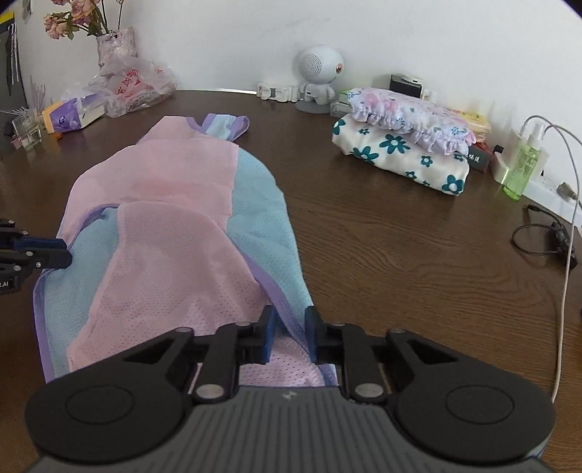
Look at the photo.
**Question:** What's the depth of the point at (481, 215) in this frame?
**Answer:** It's about 26.8 cm away.

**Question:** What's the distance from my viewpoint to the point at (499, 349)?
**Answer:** Close to 15.3 cm.

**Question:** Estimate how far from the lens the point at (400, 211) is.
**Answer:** Roughly 26.2 cm.

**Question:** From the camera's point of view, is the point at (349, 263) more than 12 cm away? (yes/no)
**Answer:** yes

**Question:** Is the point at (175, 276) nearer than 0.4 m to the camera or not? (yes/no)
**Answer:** yes

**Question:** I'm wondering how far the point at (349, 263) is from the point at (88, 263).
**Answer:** The distance is about 22.9 cm.

